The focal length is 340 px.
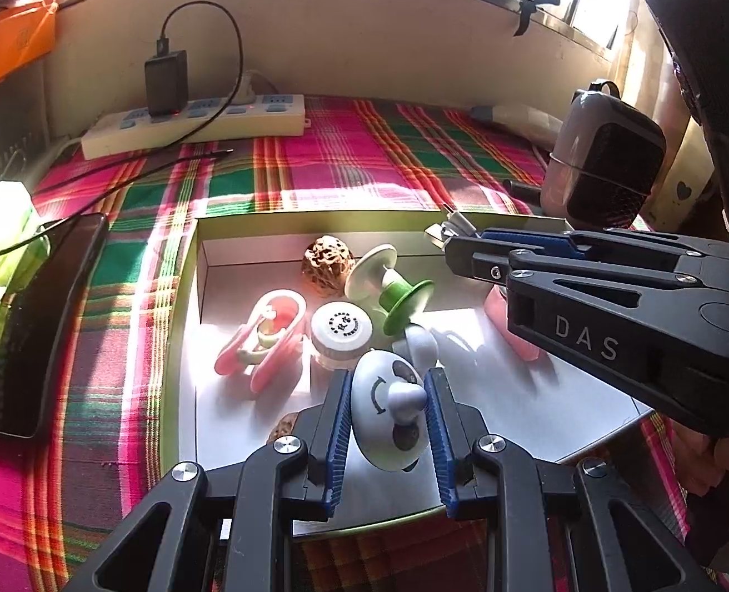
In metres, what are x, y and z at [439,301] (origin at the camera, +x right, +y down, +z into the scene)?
(0.042, 0.003, 0.190)

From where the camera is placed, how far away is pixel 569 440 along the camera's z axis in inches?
5.52

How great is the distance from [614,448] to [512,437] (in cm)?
7.1

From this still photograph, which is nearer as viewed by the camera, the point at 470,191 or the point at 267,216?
the point at 267,216

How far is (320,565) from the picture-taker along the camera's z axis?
0.098m

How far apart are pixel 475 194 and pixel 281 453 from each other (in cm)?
27.1

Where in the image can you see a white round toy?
(383, 425)

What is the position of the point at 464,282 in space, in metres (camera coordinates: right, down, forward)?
(0.061, -0.008, 0.203)

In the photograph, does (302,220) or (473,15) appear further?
(473,15)

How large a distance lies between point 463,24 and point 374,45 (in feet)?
0.453

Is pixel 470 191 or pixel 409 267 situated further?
pixel 470 191

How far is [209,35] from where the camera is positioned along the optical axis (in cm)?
30.6

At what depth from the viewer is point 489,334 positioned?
18.0 centimetres

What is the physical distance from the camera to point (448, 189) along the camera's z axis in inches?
11.14

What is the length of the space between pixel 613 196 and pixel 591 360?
0.263 m

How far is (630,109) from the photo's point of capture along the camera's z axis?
191 mm

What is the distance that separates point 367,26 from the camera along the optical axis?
0.353 metres

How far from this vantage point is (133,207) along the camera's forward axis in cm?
21.2
